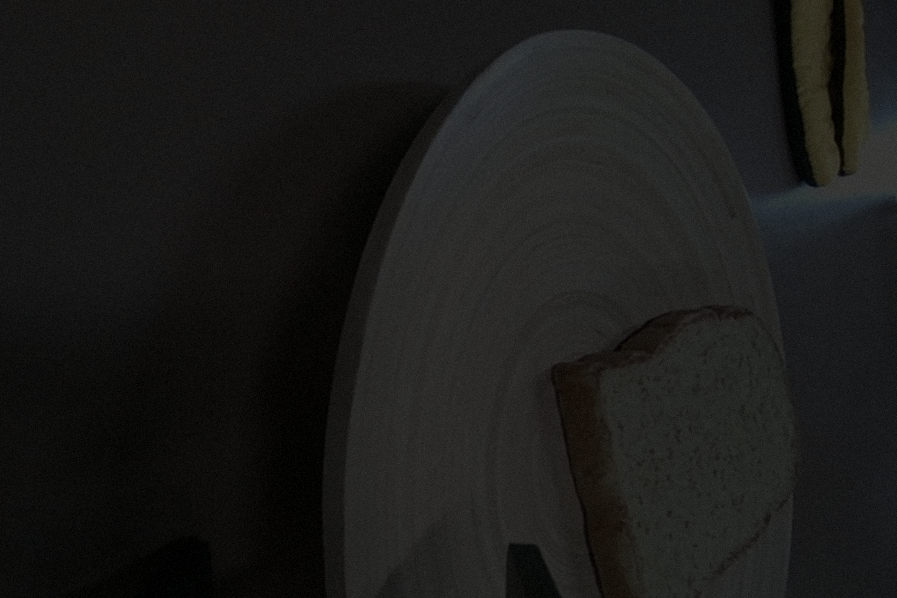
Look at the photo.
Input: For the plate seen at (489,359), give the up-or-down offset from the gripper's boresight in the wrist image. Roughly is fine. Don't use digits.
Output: Six centimetres up.
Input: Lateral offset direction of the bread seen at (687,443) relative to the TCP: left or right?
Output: Right.
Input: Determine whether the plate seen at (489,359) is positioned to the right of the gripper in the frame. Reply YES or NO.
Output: YES.
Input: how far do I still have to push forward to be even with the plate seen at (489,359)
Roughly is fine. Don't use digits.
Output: Five centimetres.
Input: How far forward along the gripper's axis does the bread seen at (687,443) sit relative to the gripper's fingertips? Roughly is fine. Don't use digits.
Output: Ten centimetres.
